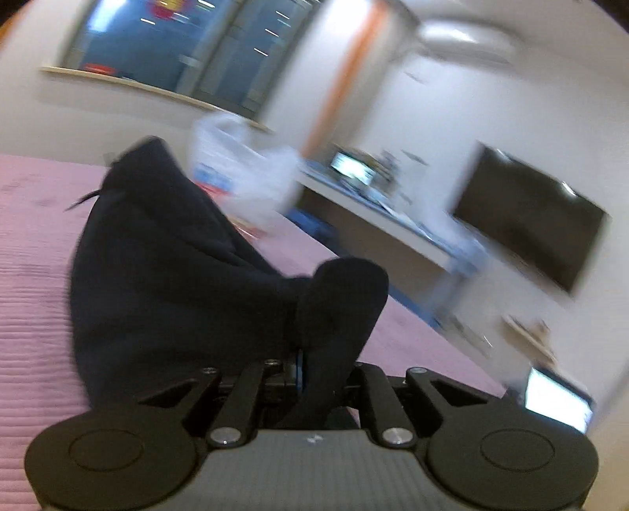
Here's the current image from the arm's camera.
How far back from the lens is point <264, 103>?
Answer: Around 181.4 centimetres.
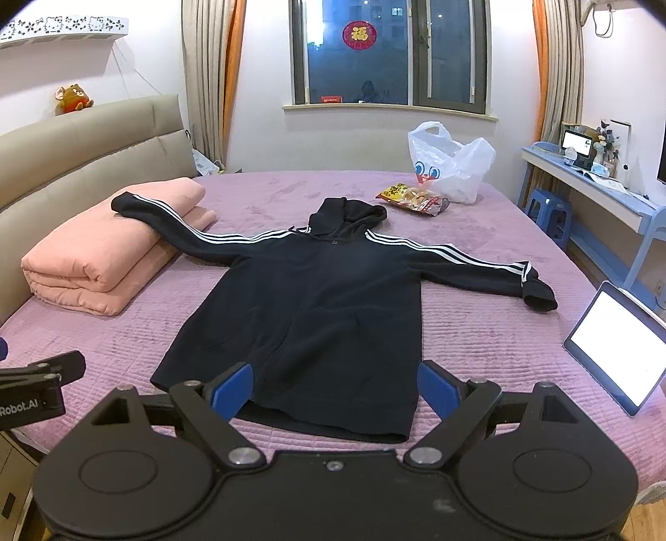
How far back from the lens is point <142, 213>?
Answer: Around 75.5 centimetres.
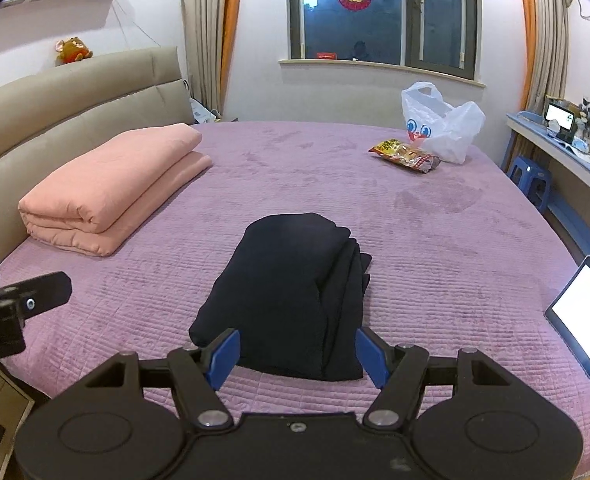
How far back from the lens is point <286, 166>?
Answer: Around 103.9 centimetres.
